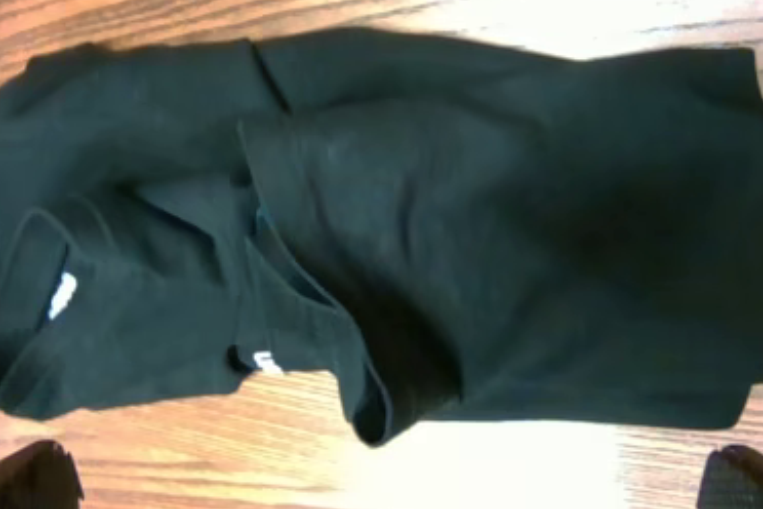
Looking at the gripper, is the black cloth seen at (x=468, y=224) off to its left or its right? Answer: right
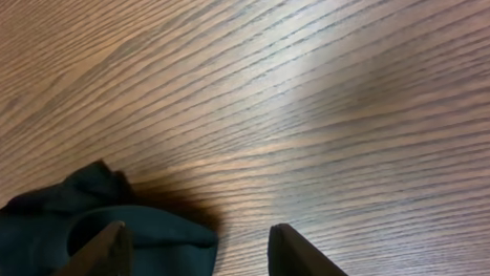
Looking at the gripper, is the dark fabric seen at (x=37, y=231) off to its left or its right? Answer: left
